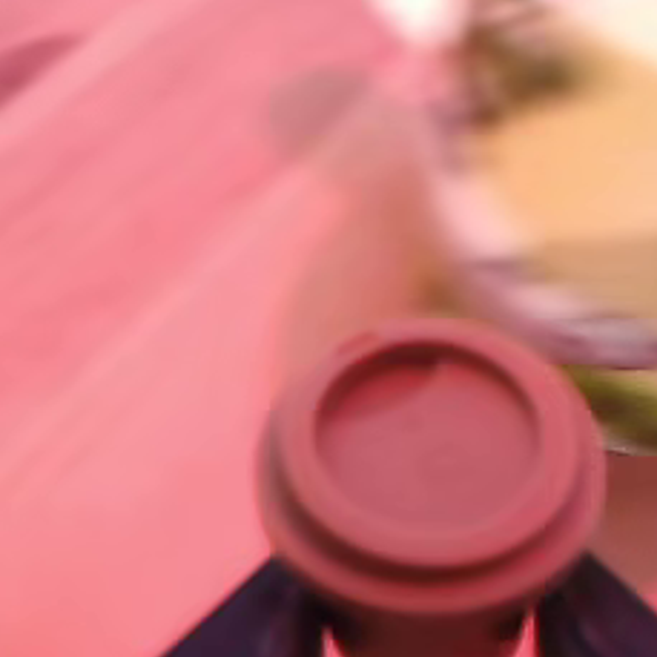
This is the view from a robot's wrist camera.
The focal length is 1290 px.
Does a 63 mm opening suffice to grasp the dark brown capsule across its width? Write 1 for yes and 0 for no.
1

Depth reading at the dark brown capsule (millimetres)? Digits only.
100

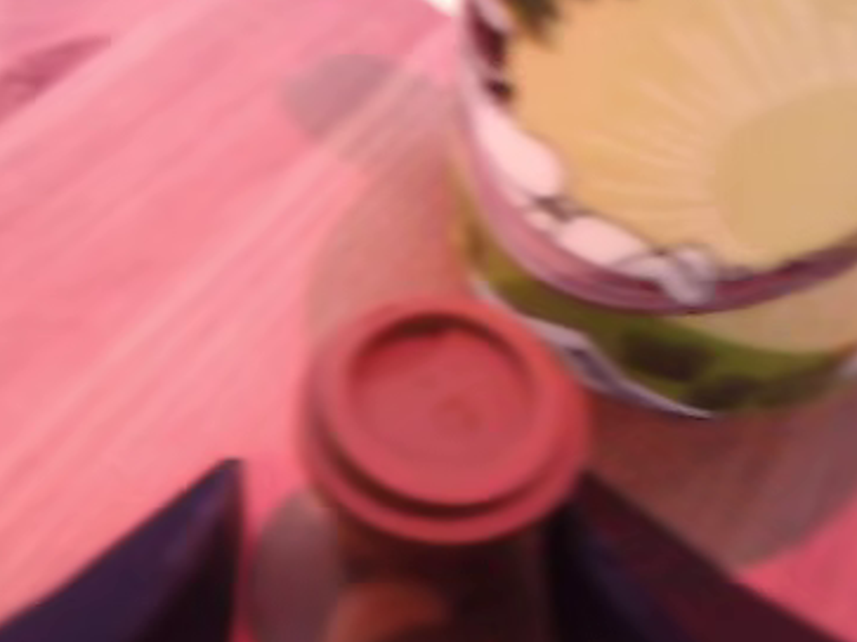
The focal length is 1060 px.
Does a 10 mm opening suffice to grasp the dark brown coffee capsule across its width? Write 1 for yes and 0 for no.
0

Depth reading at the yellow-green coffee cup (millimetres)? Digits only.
110

